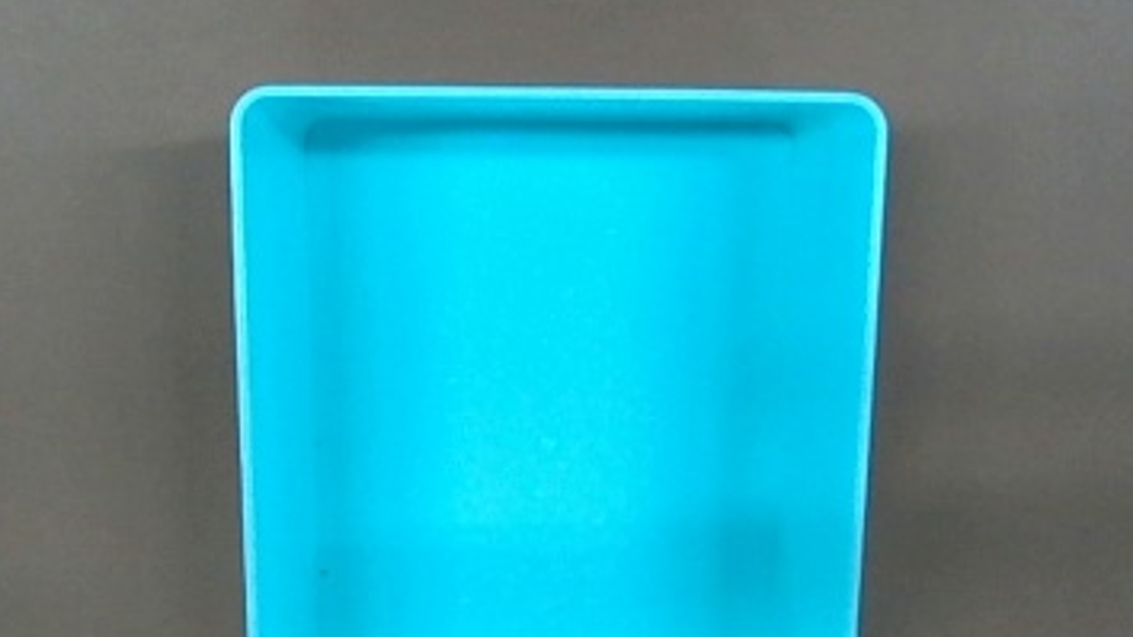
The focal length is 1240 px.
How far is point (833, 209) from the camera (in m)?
0.503
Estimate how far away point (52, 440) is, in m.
0.566
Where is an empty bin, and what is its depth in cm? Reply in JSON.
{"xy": [561, 504], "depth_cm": 56.8}
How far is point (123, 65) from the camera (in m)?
0.540
